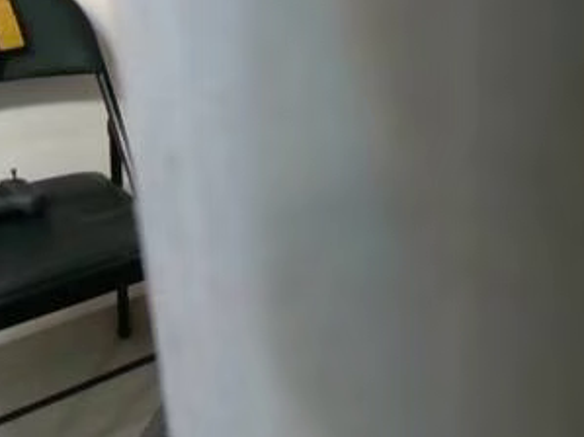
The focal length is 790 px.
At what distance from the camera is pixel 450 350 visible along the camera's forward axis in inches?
1.90

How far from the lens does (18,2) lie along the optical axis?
115.2cm

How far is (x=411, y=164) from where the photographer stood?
4.5cm

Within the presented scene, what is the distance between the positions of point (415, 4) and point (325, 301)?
19 mm

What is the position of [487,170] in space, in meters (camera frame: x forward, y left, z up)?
(0.043, -0.011, 0.003)

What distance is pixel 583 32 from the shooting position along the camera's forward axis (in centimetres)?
3.9

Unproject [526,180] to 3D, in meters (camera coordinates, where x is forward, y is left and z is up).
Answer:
(0.043, -0.013, 0.002)

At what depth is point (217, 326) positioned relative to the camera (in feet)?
0.182

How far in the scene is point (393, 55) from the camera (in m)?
0.042

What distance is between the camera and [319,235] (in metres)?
0.048

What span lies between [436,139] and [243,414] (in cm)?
2.5

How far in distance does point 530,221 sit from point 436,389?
13 mm

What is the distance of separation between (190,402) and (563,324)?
0.028 m

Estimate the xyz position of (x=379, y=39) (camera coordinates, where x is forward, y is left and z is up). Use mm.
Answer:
(42, -5, 10)

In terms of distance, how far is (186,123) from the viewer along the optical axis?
4.8 centimetres

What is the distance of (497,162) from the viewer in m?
0.043

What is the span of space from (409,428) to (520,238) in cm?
1.5
